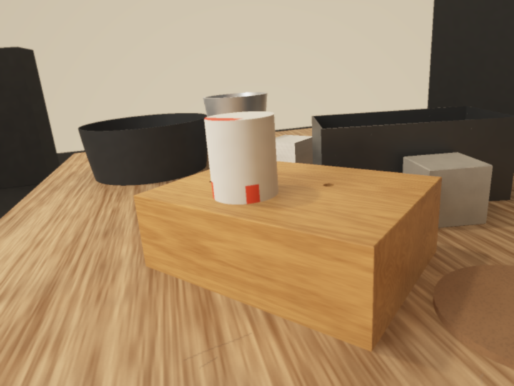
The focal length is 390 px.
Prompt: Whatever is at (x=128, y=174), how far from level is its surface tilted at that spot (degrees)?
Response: 82 degrees

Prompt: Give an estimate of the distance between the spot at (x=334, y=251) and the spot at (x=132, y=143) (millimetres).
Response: 351 mm

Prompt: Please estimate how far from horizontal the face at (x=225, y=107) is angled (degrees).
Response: 83 degrees

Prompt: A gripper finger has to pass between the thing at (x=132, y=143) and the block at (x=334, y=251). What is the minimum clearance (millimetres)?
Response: 162 mm

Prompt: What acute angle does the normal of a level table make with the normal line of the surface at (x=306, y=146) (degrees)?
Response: 90 degrees

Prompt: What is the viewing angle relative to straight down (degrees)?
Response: 72 degrees

